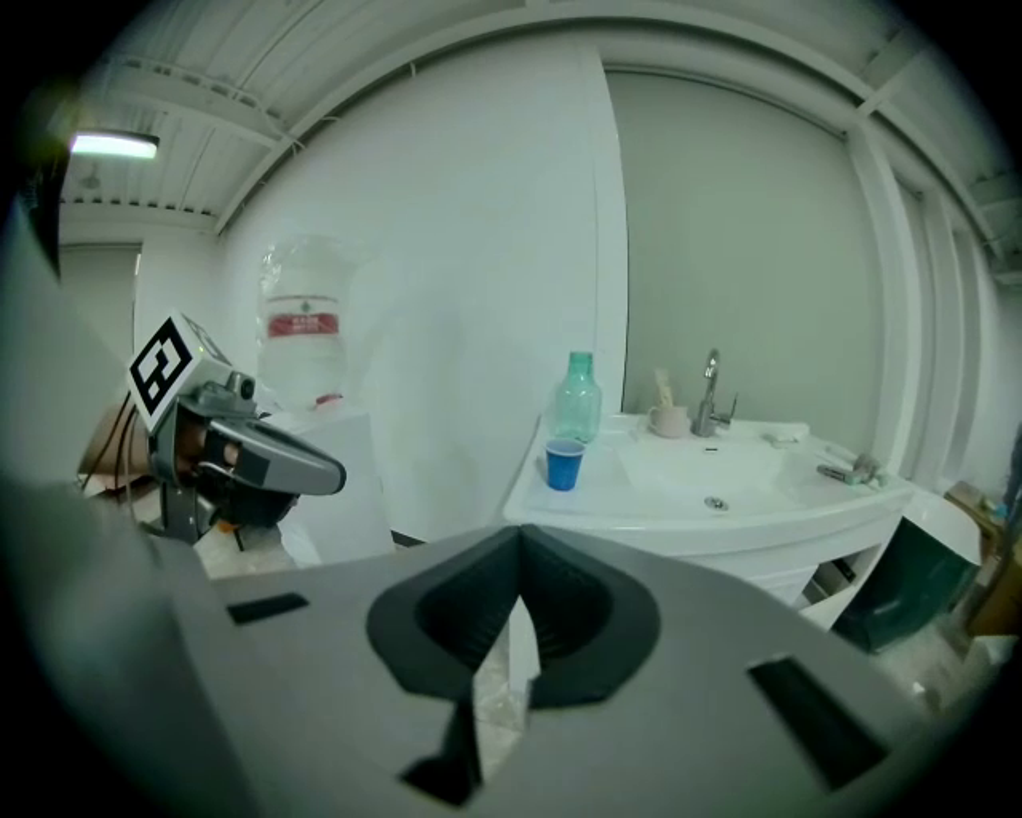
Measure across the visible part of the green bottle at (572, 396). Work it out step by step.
Physical size: about 12.5 cm
Edge pixels: (554, 395), (601, 398)
Size in the image = sqrt((601 - 554)^2 + (398 - 395)^2) = 47 px
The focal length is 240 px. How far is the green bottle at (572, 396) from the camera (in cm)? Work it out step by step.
Distance = focal length * physical size / size in the image = 240 * 12.5 / 47 = 63.8 cm
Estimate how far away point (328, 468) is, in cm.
15.0
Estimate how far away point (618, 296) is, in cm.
67.1
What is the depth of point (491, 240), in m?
0.733
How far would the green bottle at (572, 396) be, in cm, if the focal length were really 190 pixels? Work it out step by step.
Distance = focal length * physical size / size in the image = 190 * 12.5 / 47 = 50.5 cm
